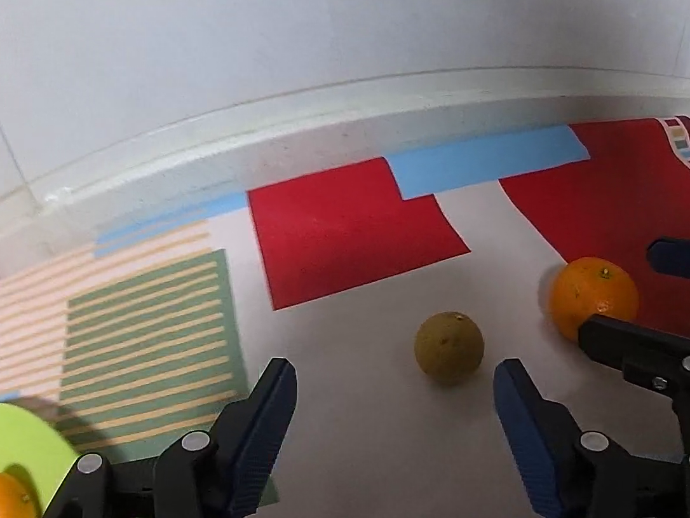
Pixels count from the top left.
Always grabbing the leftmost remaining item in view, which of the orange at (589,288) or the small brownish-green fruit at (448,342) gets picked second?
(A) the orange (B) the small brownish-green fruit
A
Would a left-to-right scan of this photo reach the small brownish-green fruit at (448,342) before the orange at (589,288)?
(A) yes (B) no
A
